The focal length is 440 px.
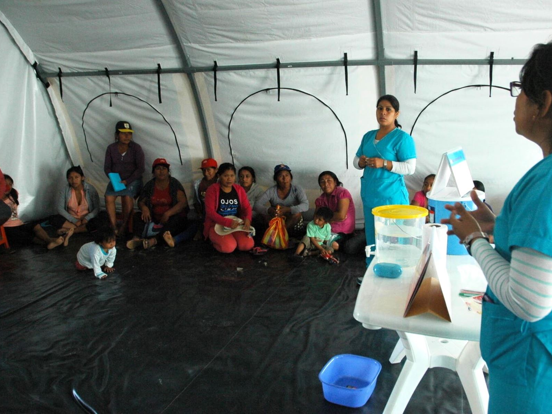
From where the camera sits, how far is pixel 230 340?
9.58ft

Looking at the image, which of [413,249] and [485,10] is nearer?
[413,249]

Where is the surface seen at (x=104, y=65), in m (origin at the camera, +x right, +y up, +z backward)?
(-2.19, 1.81, -5.68)

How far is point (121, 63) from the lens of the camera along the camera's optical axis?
558 cm

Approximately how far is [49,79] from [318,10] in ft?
12.9

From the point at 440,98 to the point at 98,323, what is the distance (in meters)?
3.92

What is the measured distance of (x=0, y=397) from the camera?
2427 mm

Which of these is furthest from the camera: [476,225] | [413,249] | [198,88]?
[198,88]

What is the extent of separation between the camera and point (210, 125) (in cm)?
573

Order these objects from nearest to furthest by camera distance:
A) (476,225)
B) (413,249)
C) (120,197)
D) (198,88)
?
(476,225) → (413,249) → (198,88) → (120,197)

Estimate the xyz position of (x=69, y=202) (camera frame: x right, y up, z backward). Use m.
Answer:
(-2.77, 0.06, -5.98)

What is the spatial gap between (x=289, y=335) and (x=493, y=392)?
76.3 inches

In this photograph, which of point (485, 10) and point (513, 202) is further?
point (485, 10)

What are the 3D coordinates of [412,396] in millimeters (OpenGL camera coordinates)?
(696, -967, -2238)

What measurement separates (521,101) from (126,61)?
5.39 m

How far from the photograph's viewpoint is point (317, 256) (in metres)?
4.64

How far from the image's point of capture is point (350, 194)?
5282 millimetres

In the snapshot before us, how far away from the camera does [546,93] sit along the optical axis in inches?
36.9

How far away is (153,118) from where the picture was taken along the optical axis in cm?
588

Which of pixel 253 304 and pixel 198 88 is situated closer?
pixel 253 304

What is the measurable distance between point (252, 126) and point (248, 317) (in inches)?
115

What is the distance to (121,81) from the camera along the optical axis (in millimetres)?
5770

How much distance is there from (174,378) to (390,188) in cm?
204
